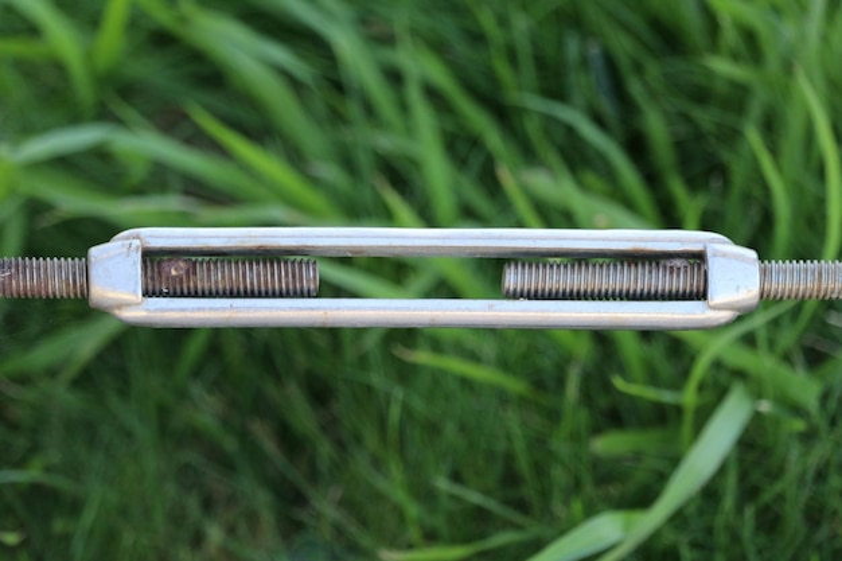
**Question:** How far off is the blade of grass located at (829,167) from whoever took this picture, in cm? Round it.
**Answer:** Approx. 48 centimetres.

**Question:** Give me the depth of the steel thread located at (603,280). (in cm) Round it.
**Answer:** Approx. 36 centimetres.

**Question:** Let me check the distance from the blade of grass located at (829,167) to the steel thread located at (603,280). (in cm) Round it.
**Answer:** Approx. 14 centimetres.

